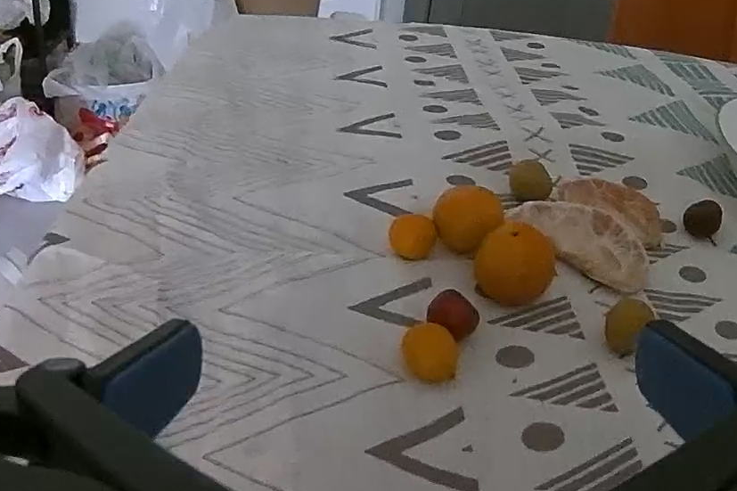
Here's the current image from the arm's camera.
How much jaw opening does the small orange fruit located at x=515, y=266 require? In millimeters, please. -> My estimate is 39 millimetres.
Of the brown fruit located at x=451, y=311 and the patterned cloth located at x=238, y=210, which has the smaller depth? -> Pretty sure it's the brown fruit.
